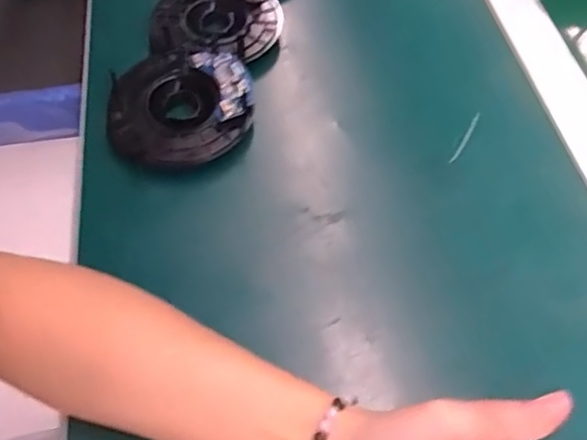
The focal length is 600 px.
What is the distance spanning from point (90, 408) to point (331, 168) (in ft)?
0.69

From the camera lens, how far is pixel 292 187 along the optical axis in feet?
1.32

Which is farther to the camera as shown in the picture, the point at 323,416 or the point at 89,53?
the point at 89,53

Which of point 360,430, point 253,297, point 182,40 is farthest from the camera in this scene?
point 182,40

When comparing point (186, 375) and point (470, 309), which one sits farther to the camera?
point (470, 309)

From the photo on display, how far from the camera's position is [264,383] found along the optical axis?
0.949 ft

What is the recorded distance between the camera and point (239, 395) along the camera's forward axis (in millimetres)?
285

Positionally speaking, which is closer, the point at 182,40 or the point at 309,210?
the point at 309,210

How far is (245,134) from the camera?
0.42m

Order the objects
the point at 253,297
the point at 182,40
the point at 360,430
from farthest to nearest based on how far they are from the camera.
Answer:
1. the point at 182,40
2. the point at 253,297
3. the point at 360,430

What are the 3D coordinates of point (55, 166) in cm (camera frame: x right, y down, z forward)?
(-31.6, -7.1, 78.4)

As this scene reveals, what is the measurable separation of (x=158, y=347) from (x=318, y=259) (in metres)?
0.13

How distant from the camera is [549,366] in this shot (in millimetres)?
390

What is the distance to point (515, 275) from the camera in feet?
1.31

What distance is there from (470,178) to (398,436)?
21.6cm

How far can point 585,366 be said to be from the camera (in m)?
0.38

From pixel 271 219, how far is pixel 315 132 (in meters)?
0.08

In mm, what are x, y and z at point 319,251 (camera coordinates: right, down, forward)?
(17, 20, 393)

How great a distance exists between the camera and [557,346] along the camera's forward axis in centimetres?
39.0

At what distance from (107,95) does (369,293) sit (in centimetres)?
23.6

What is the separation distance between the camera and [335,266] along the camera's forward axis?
1.293 feet

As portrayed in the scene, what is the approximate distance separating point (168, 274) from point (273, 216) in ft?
0.26

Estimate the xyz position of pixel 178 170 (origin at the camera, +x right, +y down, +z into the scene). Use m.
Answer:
(-0.079, -0.034, 0.411)
